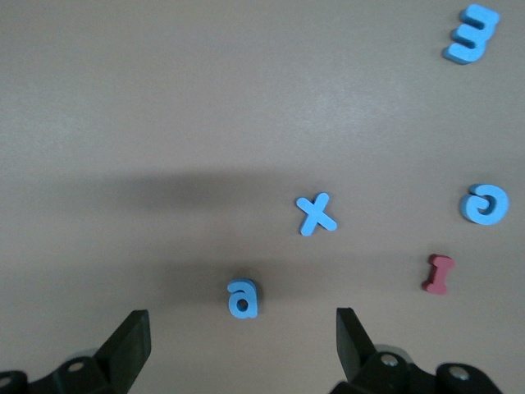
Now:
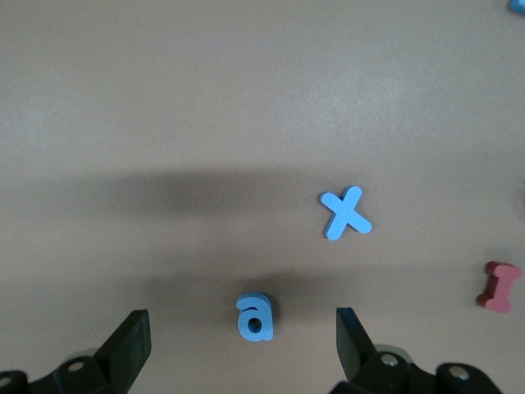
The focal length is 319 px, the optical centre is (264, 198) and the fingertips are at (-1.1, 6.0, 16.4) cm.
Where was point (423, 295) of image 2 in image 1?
[379, 281]
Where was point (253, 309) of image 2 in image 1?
[241, 292]
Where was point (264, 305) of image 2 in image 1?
[250, 289]
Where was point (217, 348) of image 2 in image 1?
[211, 324]
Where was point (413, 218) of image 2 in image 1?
[370, 219]
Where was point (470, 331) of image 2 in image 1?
[416, 310]
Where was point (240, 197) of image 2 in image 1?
[231, 200]
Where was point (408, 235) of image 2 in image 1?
[366, 232]
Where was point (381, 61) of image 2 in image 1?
[345, 93]
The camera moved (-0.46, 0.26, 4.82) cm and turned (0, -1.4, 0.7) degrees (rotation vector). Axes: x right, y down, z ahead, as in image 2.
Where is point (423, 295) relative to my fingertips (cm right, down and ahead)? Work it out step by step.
Match in image 1: (379, 281)
Lens distortion: small
With the camera's turn undone = (379, 281) rotated by (0, 1.4, -0.7) degrees = (389, 280)
Parallax in x = 389 - 423 = -34 px
Pixels from centre = 389 - 264 = 125 px
Depth = (focal length · move right - pixels from centre · move ahead) / parallax = (319 · (-0.46) - 125 · 4.82) / (-34) = (-146.74 - 602.5) / (-34) = -749.24 / (-34) = 22.0 cm
Right of the camera ≈ 11.1 cm
Down from the camera ≈ 6.8 cm
Offset = (right, down, depth) - fingertips = (11.1, 6.8, 22.0) - (-1.1, 6.0, 16.4) = (12.2, 0.8, 5.6) cm
Would closing now pinch that exact spot? no
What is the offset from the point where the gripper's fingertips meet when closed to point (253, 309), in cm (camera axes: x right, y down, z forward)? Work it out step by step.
Match in image 1: (241, 292)
Lens distortion: small
With the camera's turn undone = (241, 292) rotated by (0, 1.4, -0.7) degrees = (250, 292)
Parallax in y = 292 - 309 = -17 px
Pixels from centre = 292 - 198 = 94 px
Depth = (focal length · move down - pixels from centre · move ahead) / parallax = (319 · 0.26 - 94 · 4.82) / (-17) = (82.94 - 453.08) / (-17) = -370.14 / (-17) = 21.8 cm
Right of the camera = (x - centre x) · depth / focal length = (253 - 264) · 21.8 / 319 = -0.8 cm
Down from the camera = (y - centre y) · depth / focal length = (309 - 198) · 21.8 / 319 = 7.6 cm
Offset = (right, down, depth) - fingertips = (-0.8, 7.6, 21.8) - (-1.1, 6.0, 16.4) = (0.3, 1.6, 5.4) cm
Would closing now pinch that exact spot? no
